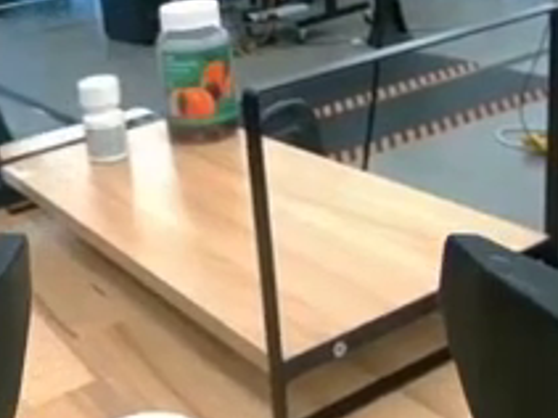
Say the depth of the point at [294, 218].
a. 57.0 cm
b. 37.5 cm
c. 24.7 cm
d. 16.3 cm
a
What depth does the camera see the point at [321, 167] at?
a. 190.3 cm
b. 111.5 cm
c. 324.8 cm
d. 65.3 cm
d
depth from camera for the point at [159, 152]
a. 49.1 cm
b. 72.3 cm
b
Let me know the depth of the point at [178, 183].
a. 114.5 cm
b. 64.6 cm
b
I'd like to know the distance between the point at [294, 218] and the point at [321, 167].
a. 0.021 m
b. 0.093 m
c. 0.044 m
b
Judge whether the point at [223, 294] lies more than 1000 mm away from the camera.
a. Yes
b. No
b
